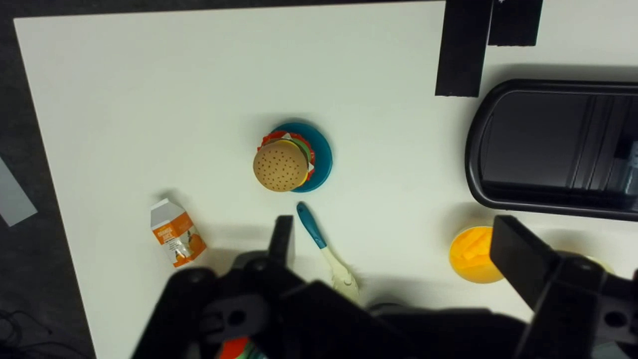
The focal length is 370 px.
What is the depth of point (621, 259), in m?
0.466
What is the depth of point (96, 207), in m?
0.620
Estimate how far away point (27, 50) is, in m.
0.550
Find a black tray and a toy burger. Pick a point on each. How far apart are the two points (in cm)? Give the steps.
Black tray: at (552, 145), depth: about 43.7 cm
Toy burger: at (293, 157), depth: about 45.2 cm
Gap across the image: about 31.1 cm
Depth gap = 45.2 - 43.7 = 1.5 cm
Total distance = sqrt(gap across the image^2 + depth gap^2) = sqrt(31.1^2 + 1.5^2) = 31.1 cm
